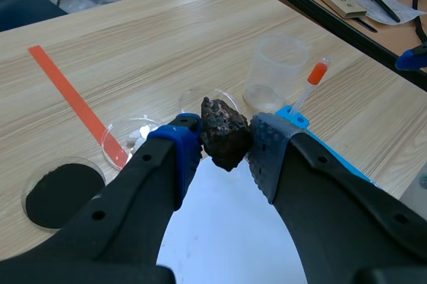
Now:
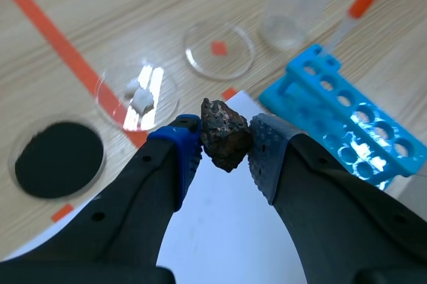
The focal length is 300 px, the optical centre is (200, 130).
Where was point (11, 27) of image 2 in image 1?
[35, 86]
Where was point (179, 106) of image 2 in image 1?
hidden
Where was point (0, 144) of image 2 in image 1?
[15, 181]
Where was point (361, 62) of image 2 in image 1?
[331, 124]
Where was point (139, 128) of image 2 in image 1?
hidden
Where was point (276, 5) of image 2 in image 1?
[256, 75]
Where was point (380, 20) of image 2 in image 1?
[346, 90]
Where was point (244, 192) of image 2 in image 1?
[229, 230]
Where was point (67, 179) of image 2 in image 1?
[71, 213]
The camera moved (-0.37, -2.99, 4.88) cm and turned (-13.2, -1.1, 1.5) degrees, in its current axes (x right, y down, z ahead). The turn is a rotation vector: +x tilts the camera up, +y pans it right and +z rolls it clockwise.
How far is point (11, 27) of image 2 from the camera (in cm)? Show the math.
In image 1: (35, 86)
Lens distortion: small
Corrected for the turn = (35, 86) rotated by (13.2, 1.1, -1.5) degrees = (31, 17)
Parallax in x = 31 − 11 = 20 px
Pixels from centre = 31 − 200 = -169 px
Depth = (focal length × move right − pixels from centre × move ahead) ÷ parallax = (300 × (-0.37) − (-169) × 4.88) ÷ 20 = (-111 − (-824.72)) ÷ 20 = 713.72 ÷ 20 = 35.7 cm
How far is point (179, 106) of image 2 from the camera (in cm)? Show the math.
In image 1: hidden, so can't triangulate
Depth by eye ≈ 33.7 cm
